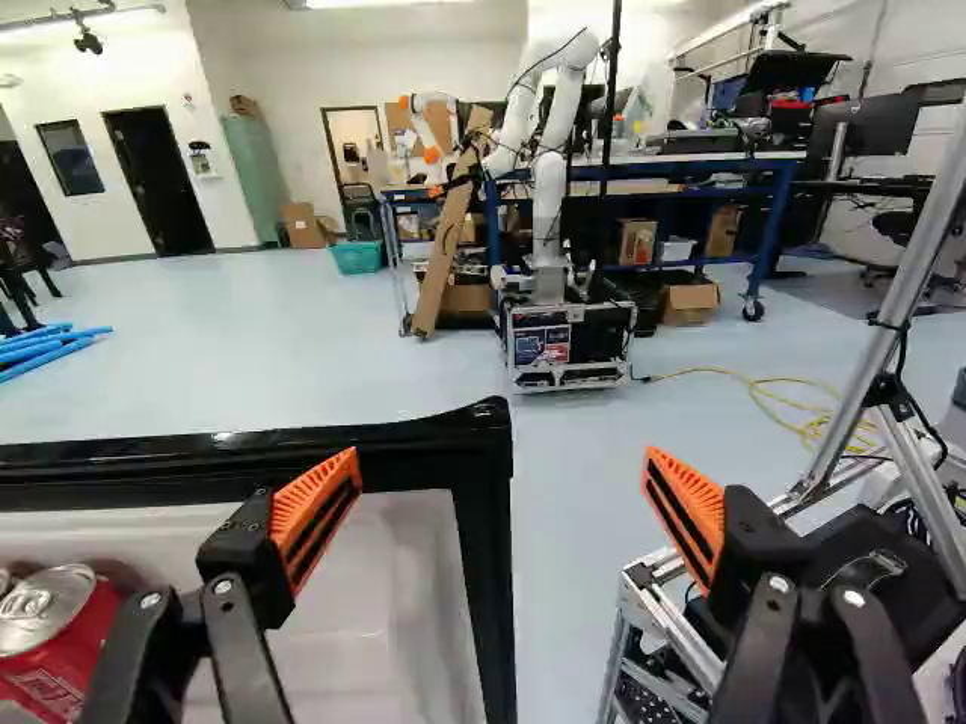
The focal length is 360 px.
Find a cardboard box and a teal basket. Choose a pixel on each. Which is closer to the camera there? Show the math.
Cardboard box: pixel (726, 219), depth ≈ 222.6 cm
Teal basket: pixel (356, 257), depth ≈ 397.0 cm
Comparison: 222.6 < 397.0
Closer: cardboard box
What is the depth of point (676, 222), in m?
2.369
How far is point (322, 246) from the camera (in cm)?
555.9
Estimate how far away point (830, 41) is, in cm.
345.0
